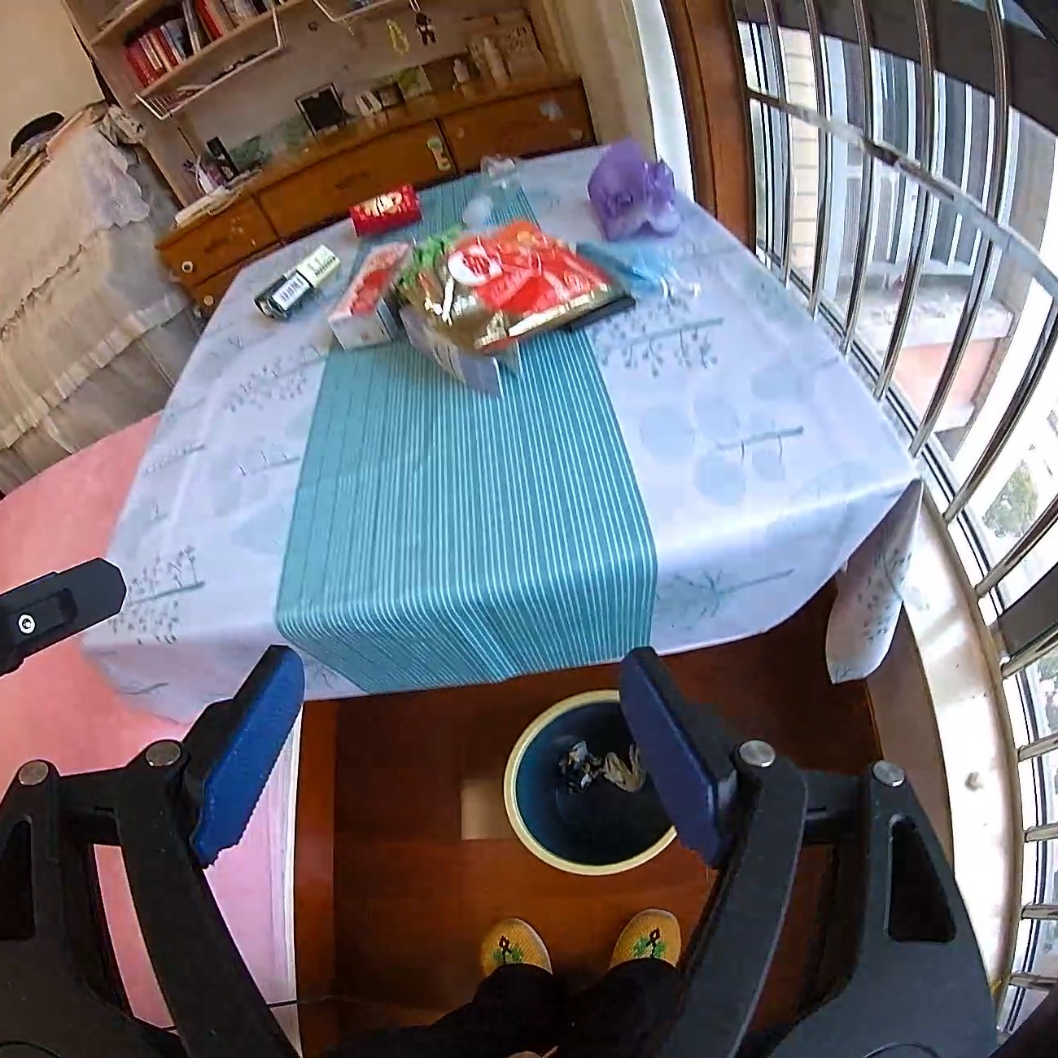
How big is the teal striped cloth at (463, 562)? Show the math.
Real size ≈ 21.7 cm
Opposite edges: (447, 376), (474, 682)
Size in pixels = sqrt((474 - 447)^2 + (682 - 376)^2) = 307 px
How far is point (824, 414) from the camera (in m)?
0.246
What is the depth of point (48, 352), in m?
1.151
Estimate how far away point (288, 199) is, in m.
1.012
